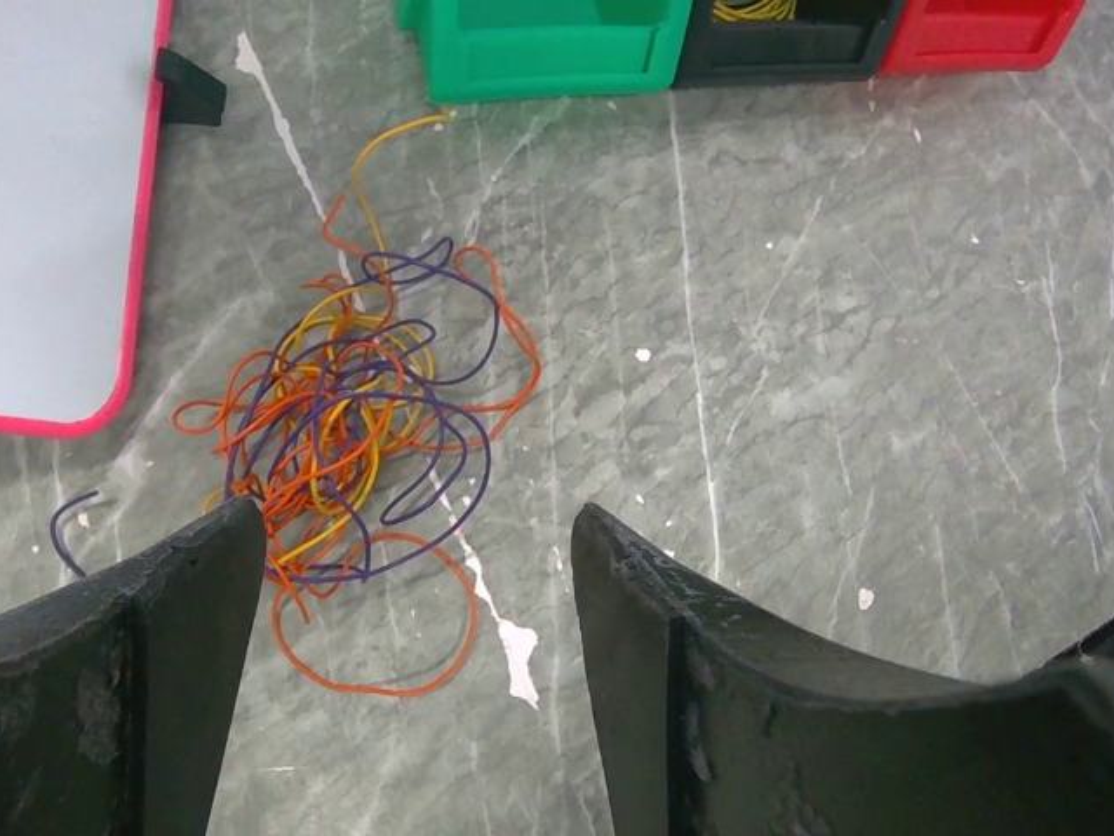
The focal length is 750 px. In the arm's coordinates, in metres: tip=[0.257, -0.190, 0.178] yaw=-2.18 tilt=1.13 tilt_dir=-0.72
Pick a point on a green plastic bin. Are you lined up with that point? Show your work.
Green plastic bin: at (507, 47)
Where the gripper would land if lowered vertically: (338, 555)
Error right in the image ≈ 0.058 m
Error up in the image ≈ 0.215 m
Image right, in the arm's axes = (cos(yaw), sin(yaw)) = (cos(-2.18), sin(-2.18)) = (-0.572, -0.820)
Image up, in the arm's axes = (-sin(yaw), cos(yaw)) = (0.820, -0.572)
Move = error right × image right + error up × image up = 0.058 × (-0.572, -0.820) + 0.215 × (0.820, -0.572) = (0.143, -0.171) m
New position = tip + move = (0.257, -0.190) + (0.143, -0.171) = (0.400, -0.361) m
Distance to move = √(0.143² + (-0.171)²) = 0.223 m
Lined up (within 0.02 m)? 0.223 ≥ 0.02, so no
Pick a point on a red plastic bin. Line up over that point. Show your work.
Red plastic bin: at (958, 35)
Where the gripper would land if lowered vertically: (338, 555)
Error right in the image ≈ 0.303 m
Error up in the image ≈ 0.272 m
Image right, in the arm's axes = (cos(yaw), sin(yaw)) = (cos(-2.18), sin(-2.18)) = (-0.572, -0.820)
Image up, in the arm's axes = (-sin(yaw), cos(yaw)) = (0.820, -0.572)
Move = error right × image right + error up × image up = 0.303 × (-0.572, -0.820) + 0.272 × (0.820, -0.572) = (0.050, -0.404) m
New position = tip + move = (0.257, -0.190) + (0.050, -0.404) = (0.307, -0.594) m
Distance to move = √(0.050² + (-0.404)²) = 0.407 m
Lined up before the move (within 0.02 m)? 0.407 ≥ 0.02, so no
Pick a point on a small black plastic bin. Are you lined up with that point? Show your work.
Small black plastic bin: at (831, 44)
Where the gripper would land if lowered vertically: (338, 555)
Error right in the image ≈ 0.227 m
Error up in the image ≈ 0.255 m
Image right, in the arm's axes = (cos(yaw), sin(yaw)) = (cos(-2.18), sin(-2.18)) = (-0.572, -0.820)
Image up, in the arm's axes = (-sin(yaw), cos(yaw)) = (0.820, -0.572)
Move = error right × image right + error up × image up = 0.227 × (-0.572, -0.820) + 0.255 × (0.820, -0.572) = (0.079, -0.332) m
New position = tip + move = (0.257, -0.190) + (0.079, -0.332) = (0.336, -0.522) m
Distance to move = √(0.079² + (-0.332)²) = 0.341 m
Lined up (within 0.02 m)? 0.341 ≥ 0.02, so no
